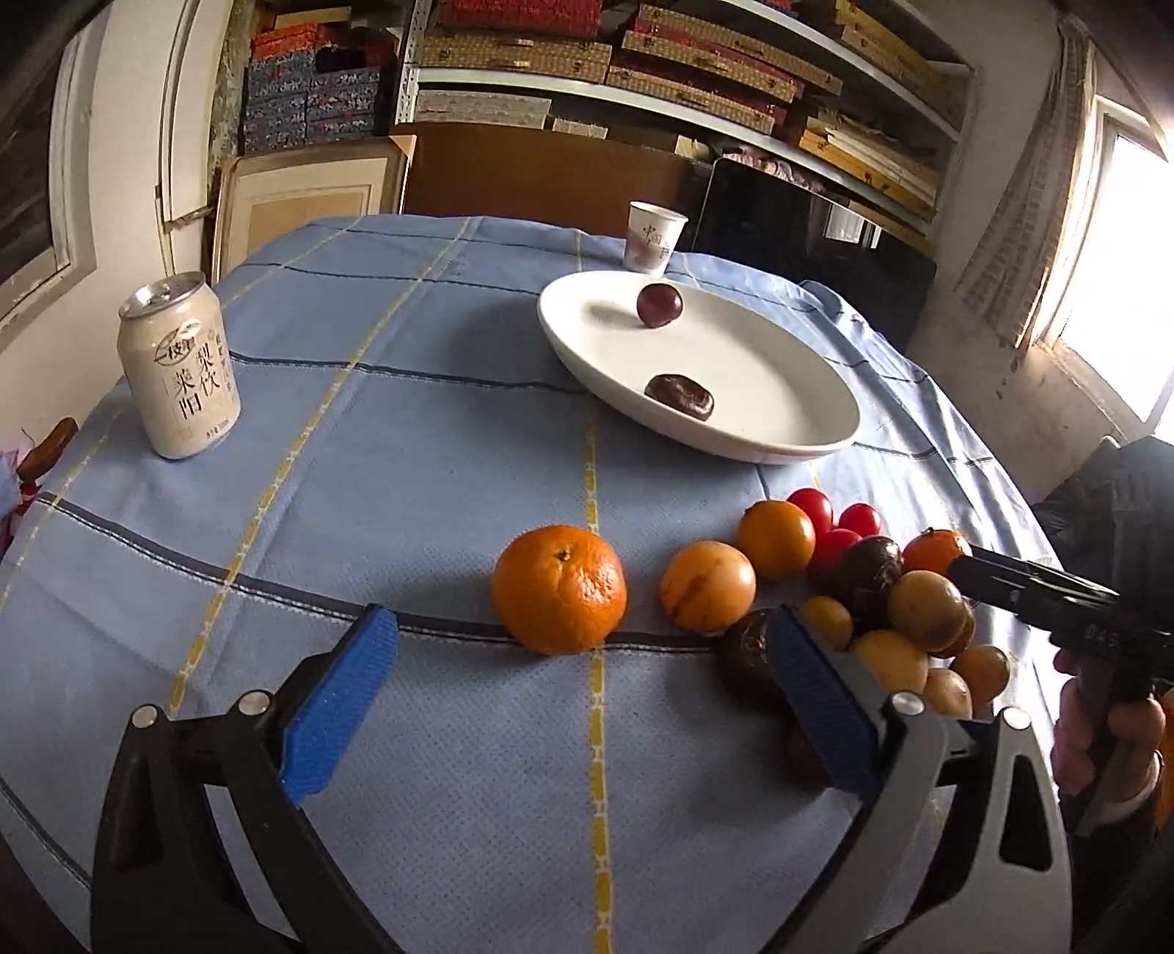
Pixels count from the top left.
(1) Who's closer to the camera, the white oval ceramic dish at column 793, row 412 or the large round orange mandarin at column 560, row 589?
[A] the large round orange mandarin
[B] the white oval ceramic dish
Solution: A
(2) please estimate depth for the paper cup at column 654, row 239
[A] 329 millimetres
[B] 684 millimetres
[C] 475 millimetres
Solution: C
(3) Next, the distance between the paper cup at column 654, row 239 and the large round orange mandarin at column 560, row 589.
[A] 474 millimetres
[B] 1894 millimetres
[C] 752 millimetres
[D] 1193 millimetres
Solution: A
